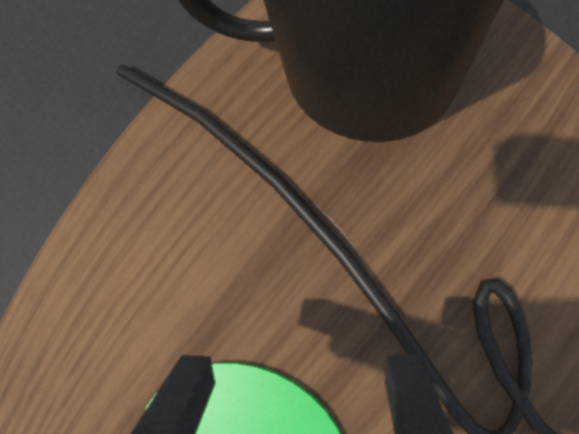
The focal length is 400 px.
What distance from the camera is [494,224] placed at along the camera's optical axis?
15.2 cm

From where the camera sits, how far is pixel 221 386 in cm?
15.2

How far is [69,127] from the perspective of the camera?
195 mm

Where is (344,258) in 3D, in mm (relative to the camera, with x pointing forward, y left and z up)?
(153, -21, -16)

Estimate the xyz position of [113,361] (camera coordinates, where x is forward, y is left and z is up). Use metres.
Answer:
(0.165, 0.084, -0.065)

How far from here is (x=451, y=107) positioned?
0.539ft

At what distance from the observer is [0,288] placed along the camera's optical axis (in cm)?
18.5

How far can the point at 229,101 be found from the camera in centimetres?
18.0

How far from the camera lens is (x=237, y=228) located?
0.17 metres

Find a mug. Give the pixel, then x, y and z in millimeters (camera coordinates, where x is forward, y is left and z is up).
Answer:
[364, 29], at (92, -18, 48)

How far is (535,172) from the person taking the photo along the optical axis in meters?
0.15
